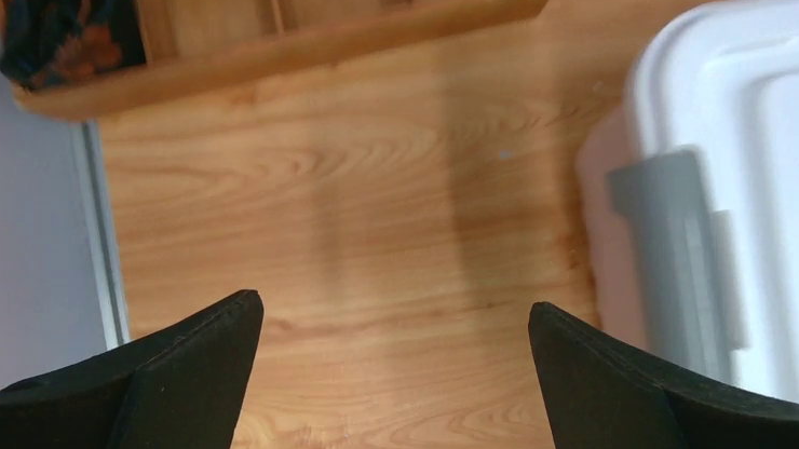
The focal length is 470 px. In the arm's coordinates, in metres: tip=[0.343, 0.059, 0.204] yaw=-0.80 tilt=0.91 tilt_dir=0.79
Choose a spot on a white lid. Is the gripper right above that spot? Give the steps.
White lid: at (739, 77)
Spot straight below the gripper: (404, 284)
Gap right in the picture ≈ 0.134 m
Gap up in the picture ≈ 0.089 m
Picture right, in the arm's axes = (cos(yaw), sin(yaw)) = (cos(-0.80), sin(-0.80)) = (0.697, -0.717)
Picture up, in the arm's axes = (-sin(yaw), cos(yaw)) = (0.717, 0.697)
Move = gap right × picture right + gap up × picture up = 0.134 × (0.697, -0.717) + 0.089 × (0.717, 0.697) = (0.157, -0.034) m
Target = tip + move = (0.343, 0.059) + (0.157, -0.034) = (0.500, 0.025) m
Length of the move = √(0.157² + (-0.034)²) = 0.161 m
Lined up (within 0.02 m)? 0.161 ≥ 0.02, so no
